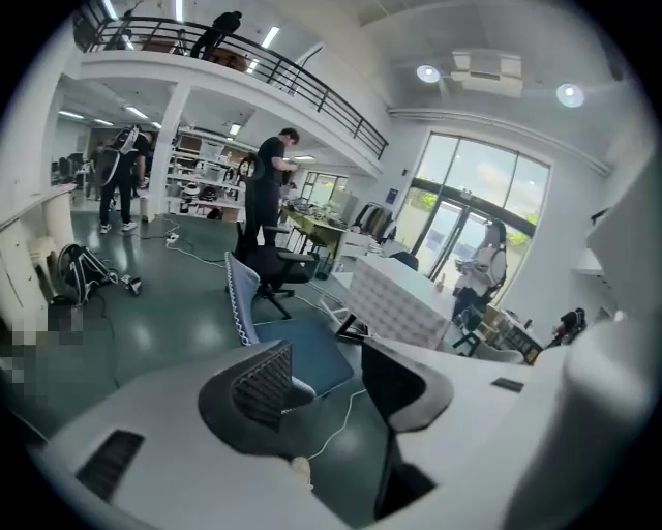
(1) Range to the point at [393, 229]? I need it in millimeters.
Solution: The depth is 4103 millimeters.
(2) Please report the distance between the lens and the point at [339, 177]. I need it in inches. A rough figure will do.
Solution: Looks like 241 inches.
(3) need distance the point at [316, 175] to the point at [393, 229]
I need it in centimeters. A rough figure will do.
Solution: Around 503 centimeters.
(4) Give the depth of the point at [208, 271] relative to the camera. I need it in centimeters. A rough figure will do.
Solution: Depth: 142 centimeters.
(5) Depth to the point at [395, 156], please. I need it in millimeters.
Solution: The camera is 4243 millimeters from the point at [395, 156].
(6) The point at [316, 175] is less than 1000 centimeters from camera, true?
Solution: Yes
